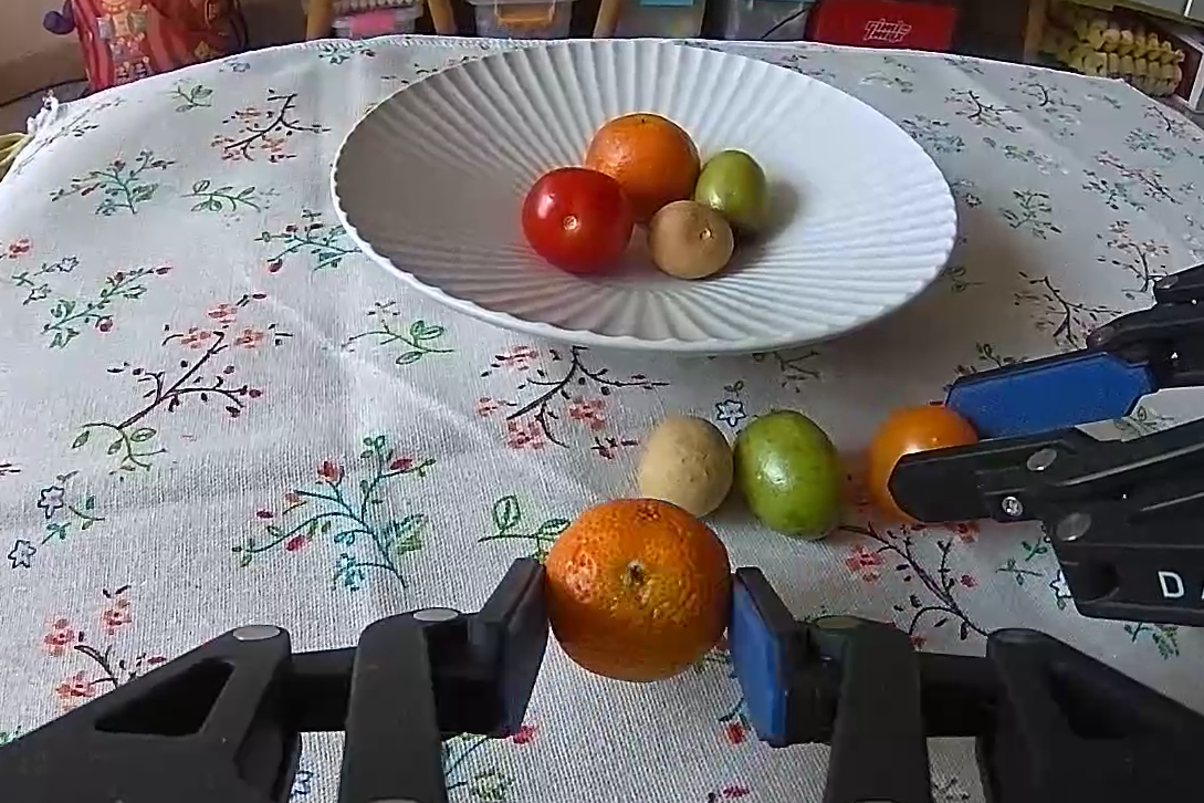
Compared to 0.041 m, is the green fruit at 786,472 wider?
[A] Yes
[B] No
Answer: [B] No
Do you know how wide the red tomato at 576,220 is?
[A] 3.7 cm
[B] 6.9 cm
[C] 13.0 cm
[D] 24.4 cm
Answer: [A] 3.7 cm
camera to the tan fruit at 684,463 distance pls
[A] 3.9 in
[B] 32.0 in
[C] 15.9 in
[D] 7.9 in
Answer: [D] 7.9 in
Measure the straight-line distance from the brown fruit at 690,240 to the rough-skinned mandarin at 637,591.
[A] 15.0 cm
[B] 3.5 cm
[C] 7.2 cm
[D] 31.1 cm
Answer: [A] 15.0 cm
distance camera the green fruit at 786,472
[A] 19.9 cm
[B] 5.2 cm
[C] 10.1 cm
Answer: [A] 19.9 cm
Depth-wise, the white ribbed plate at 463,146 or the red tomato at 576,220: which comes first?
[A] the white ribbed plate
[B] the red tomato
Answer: [B] the red tomato
